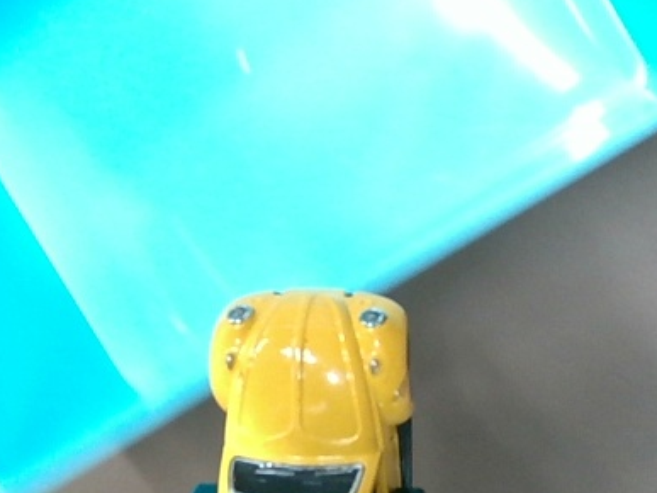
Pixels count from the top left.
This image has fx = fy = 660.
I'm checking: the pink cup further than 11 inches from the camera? not in the image
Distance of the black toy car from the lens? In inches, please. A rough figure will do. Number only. not found
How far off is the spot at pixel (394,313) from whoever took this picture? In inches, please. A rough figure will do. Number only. 6
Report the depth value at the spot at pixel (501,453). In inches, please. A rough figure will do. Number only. 12
